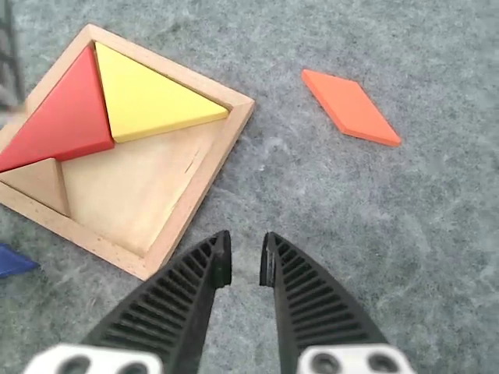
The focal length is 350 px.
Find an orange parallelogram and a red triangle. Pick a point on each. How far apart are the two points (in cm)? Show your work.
Orange parallelogram: pixel (351, 110), depth ≈ 22.1 cm
Red triangle: pixel (62, 124), depth ≈ 20.8 cm
Offset in the image plane ≈ 17.3 cm
Depth offset = 22.1 - 20.8 = 1.3 cm
Distance = √(offset in the image plane² + depth offset²) = √(17.3² + 1.3²) = 17.3 cm
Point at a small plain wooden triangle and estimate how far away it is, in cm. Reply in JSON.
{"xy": [35, 182], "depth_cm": 19.8}
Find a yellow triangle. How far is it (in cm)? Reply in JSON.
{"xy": [147, 97], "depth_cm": 21.5}
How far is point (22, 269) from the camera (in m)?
0.188
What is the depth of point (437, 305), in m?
0.192
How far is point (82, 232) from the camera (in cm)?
19.4
